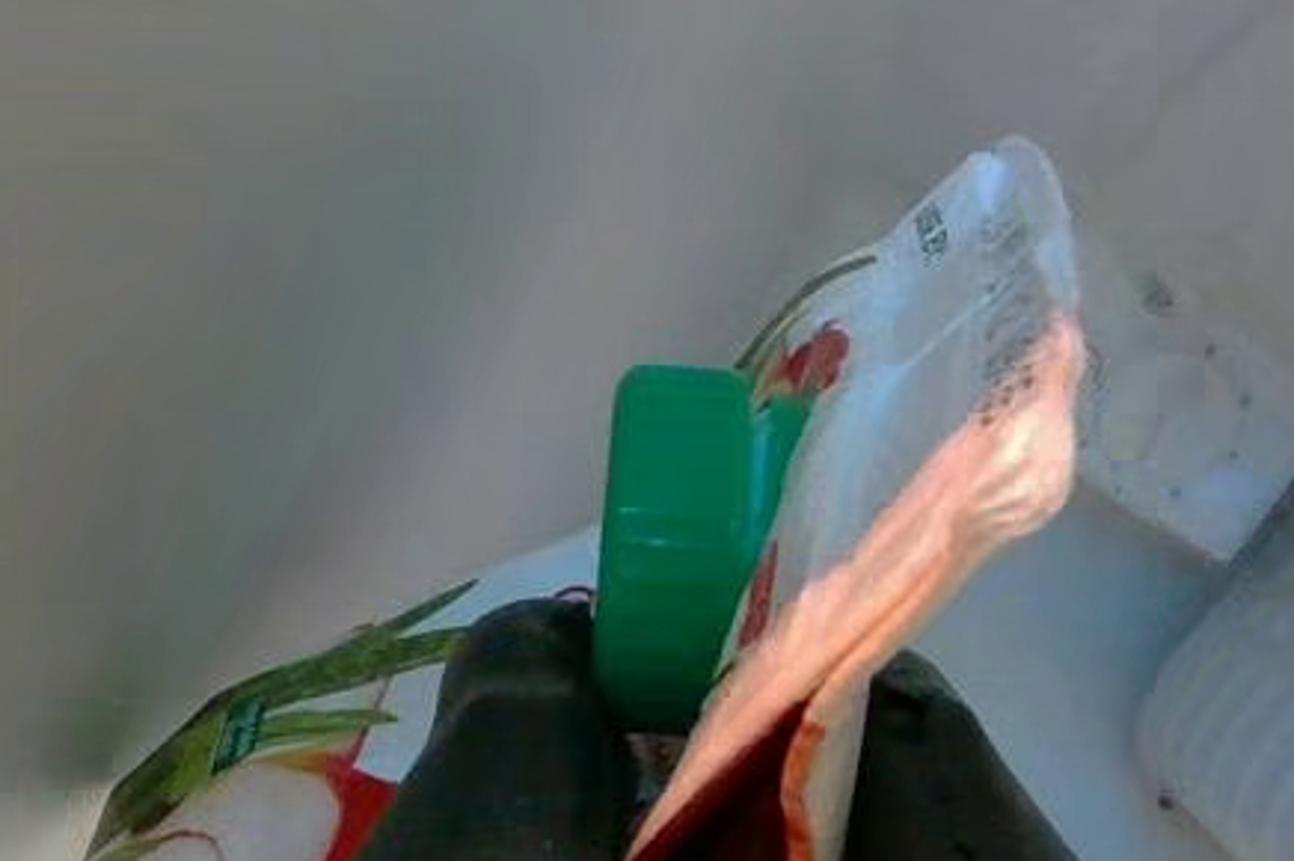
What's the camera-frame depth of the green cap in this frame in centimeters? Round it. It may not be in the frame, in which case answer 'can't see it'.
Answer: 8
